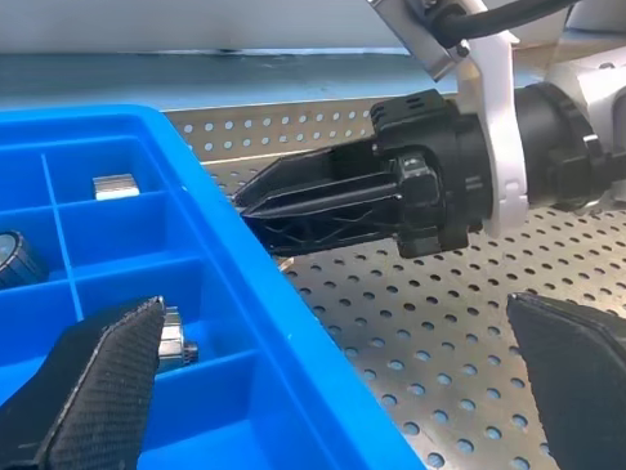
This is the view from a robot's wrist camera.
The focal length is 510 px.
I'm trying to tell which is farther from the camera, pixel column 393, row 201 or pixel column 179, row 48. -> pixel column 179, row 48
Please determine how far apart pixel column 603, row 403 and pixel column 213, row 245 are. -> 15.0 cm
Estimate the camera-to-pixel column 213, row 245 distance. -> 19.9 cm
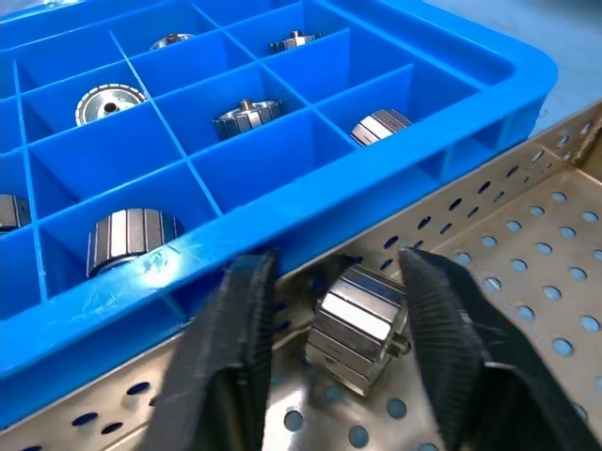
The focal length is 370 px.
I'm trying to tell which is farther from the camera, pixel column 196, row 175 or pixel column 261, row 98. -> pixel column 261, row 98
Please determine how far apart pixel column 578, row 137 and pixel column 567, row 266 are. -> 5.5 cm
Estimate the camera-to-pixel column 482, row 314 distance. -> 6.9 cm
